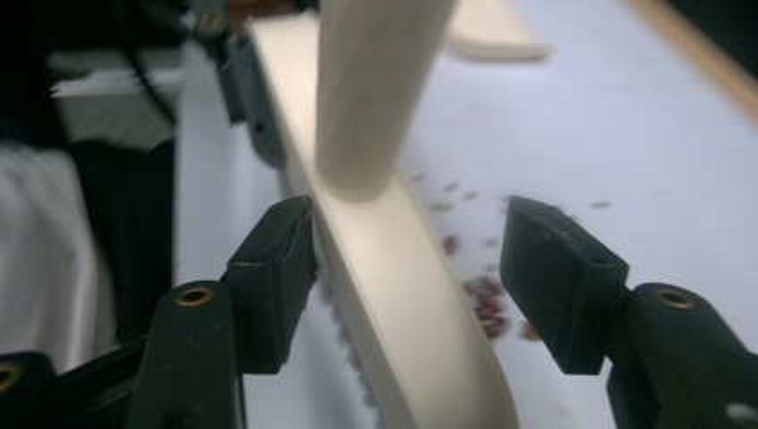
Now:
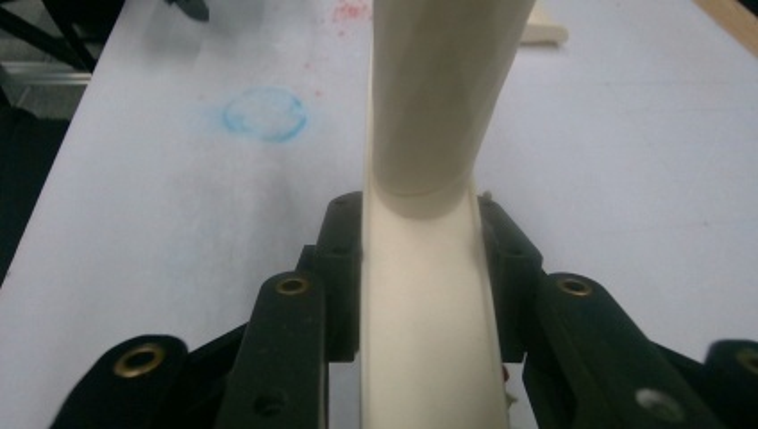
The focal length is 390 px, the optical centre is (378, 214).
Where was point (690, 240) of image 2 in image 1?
[650, 206]
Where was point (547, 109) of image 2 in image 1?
[539, 114]
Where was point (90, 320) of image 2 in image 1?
hidden
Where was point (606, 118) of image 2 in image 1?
[583, 119]
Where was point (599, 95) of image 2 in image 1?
[575, 100]
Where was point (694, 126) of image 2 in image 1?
[645, 121]
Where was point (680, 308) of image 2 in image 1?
[647, 253]
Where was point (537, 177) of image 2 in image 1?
[539, 168]
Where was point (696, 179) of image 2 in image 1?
[649, 162]
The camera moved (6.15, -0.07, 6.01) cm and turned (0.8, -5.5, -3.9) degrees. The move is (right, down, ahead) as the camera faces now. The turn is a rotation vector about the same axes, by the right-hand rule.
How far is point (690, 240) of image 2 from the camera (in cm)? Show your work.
Same point in image 1: (650, 206)
Lens distortion: small
Corrected for the turn = (650, 206) rotated by (-0.8, 5.5, 3.9) degrees = (710, 232)
Parallax in x = 710 − 690 = 20 px
Pixels from centre = 710 − 378 = 332 px
Depth = (focal length × move right − pixels from centre × move ahead) ÷ parallax = (390 × 6.15 − 332 × 6.01) ÷ 20 = (2398.5 − 1995.32) ÷ 20 = 403.18 ÷ 20 = 20.2 cm
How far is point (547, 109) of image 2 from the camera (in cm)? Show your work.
Same point in image 1: (539, 114)
Lens distortion: small
Corrected for the turn = (539, 114) rotated by (-0.8, 5.5, 3.9) degrees = (591, 128)
Parallax in x = 591 − 547 = 44 px
Pixels from centre = 591 − 378 = 213 px
Depth = (focal length × move right − pixels from centre × move ahead) ÷ parallax = (390 × 6.15 − 213 × 6.01) ÷ 44 = (2398.5 − 1280.13) ÷ 44 = 1118.37 ÷ 44 = 25.4 cm
